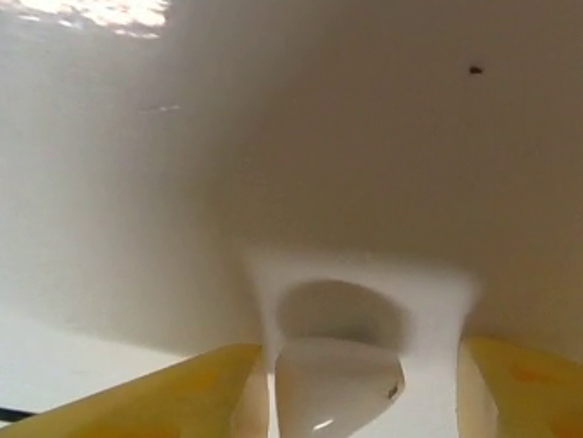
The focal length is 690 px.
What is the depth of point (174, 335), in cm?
9.6
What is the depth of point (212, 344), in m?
0.096
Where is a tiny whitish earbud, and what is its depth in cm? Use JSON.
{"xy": [331, 388], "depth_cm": 8.5}
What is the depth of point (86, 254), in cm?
8.8
